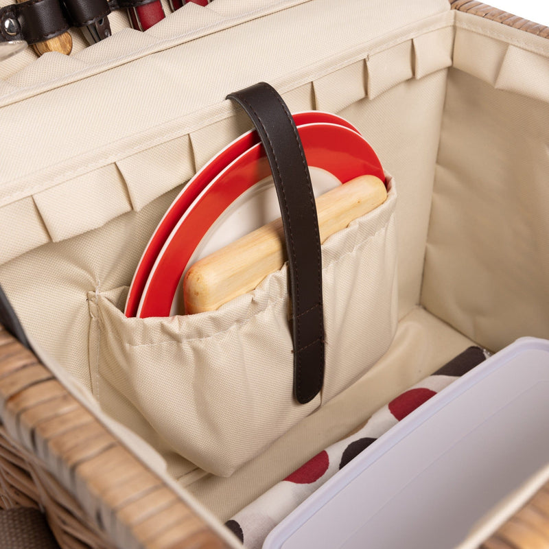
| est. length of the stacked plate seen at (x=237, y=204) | 7.2 inches. |
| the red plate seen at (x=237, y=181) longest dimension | 6.9 inches. |
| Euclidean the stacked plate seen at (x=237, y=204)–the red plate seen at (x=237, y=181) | 1.0 inches. |
